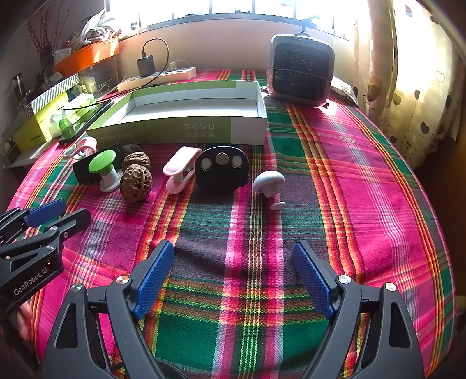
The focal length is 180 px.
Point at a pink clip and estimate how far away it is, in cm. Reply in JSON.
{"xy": [182, 162], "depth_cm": 14.5}
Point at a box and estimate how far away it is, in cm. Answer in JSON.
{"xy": [214, 111], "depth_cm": 25.5}
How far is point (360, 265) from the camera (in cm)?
10.7
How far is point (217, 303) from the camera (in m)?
0.097
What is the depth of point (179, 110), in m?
0.260
